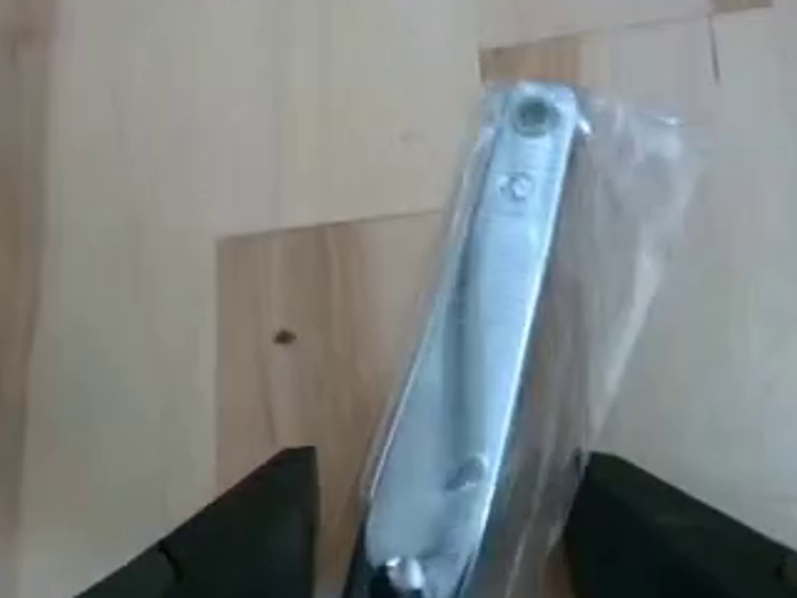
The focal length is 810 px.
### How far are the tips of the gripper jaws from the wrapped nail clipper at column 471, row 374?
0.029 m

